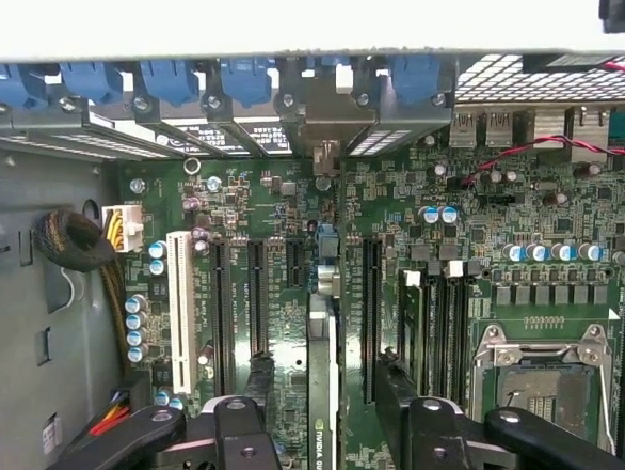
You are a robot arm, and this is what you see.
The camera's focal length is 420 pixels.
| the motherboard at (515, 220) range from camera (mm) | 226 |
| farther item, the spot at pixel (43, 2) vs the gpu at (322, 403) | gpu at (322, 403) |
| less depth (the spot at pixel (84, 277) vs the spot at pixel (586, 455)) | spot at pixel (586, 455) |
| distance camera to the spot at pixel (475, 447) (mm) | 92 |
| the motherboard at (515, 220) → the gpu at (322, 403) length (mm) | 142 |
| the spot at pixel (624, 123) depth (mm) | 215 |
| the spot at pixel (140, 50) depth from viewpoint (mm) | 74 |
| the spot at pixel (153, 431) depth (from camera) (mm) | 88 |
